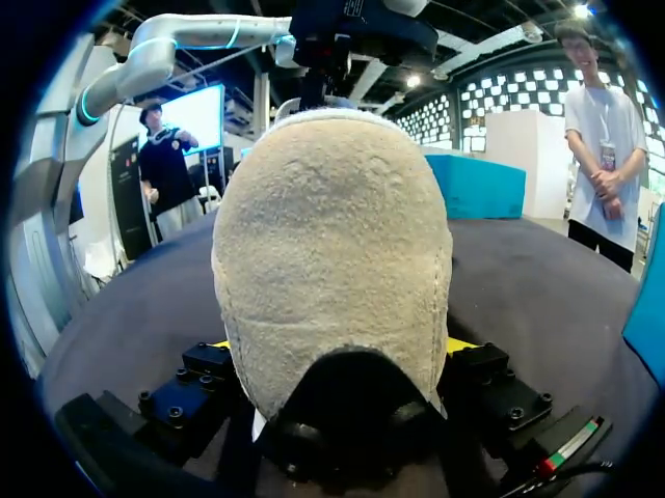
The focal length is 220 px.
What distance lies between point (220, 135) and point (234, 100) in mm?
4647

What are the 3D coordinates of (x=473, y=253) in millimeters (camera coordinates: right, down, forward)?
(173, -2, 264)

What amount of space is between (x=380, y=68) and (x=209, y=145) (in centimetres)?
490.6

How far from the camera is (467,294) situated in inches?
7.17

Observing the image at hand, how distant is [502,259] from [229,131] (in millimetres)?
6479

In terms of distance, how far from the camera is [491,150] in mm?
4055

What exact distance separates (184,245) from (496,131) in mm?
6016

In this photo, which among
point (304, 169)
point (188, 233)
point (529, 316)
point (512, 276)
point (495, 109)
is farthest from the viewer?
point (495, 109)

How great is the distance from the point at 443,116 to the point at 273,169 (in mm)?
6904

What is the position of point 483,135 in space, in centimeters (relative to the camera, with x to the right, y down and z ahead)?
(341.7, -299.8, 408.2)

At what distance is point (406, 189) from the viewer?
53mm

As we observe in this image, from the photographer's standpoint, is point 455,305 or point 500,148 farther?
point 500,148

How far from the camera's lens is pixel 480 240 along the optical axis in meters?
0.312

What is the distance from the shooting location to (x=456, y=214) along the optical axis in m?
0.427

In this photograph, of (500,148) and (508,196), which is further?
(500,148)

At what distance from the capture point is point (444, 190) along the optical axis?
0.415m

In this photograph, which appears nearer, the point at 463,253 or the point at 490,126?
the point at 463,253

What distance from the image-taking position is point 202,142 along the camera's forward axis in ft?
4.919

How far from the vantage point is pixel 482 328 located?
0.452ft

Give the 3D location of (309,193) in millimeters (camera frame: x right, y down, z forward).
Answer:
(-9, -15, 51)

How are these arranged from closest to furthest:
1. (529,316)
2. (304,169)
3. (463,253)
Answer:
(304,169) → (529,316) → (463,253)

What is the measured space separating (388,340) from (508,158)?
5698 millimetres

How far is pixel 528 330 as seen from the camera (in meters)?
0.123
